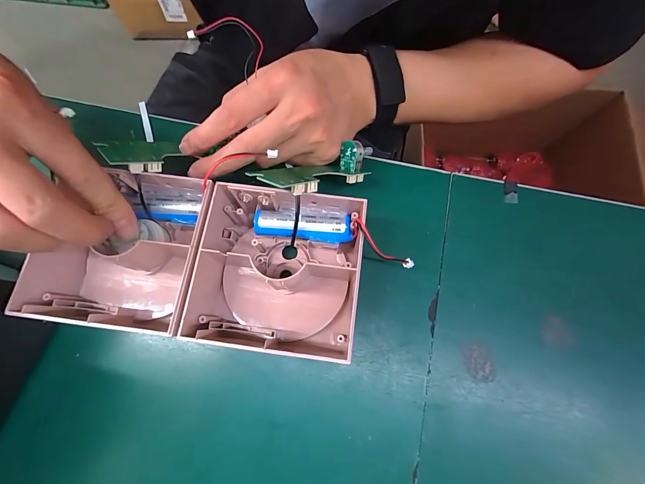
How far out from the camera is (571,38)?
257 mm

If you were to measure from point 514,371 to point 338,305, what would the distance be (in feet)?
1.326

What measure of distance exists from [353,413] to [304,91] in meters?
0.219

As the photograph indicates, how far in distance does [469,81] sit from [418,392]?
26.6cm

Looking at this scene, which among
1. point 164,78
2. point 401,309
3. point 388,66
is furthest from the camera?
point 164,78

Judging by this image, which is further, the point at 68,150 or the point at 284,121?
the point at 284,121

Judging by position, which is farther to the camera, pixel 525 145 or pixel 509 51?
pixel 525 145

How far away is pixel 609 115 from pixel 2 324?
1180mm

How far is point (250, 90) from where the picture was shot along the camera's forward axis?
197 millimetres

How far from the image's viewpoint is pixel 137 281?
0.719 ft

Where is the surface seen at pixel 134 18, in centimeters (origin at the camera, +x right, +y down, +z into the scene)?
(-67.3, -79.8, 107.5)

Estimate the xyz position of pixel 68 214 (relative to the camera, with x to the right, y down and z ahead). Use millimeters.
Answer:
(-124, -14, 147)

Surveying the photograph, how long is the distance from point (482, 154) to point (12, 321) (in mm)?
1149

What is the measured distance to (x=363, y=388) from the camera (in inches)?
8.16

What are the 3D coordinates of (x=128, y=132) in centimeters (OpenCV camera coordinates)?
(-16.9, -9.5, 26.2)

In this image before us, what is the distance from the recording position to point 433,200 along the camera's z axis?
0.855ft

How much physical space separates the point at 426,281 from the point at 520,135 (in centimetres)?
96.6

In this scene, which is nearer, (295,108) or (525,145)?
(295,108)

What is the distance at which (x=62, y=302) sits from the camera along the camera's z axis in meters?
0.198

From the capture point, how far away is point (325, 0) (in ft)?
0.682

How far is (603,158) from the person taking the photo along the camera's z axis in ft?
2.464

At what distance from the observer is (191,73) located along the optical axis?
1.226 ft

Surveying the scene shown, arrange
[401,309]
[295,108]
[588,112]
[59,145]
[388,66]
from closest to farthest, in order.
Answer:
[59,145]
[295,108]
[401,309]
[388,66]
[588,112]
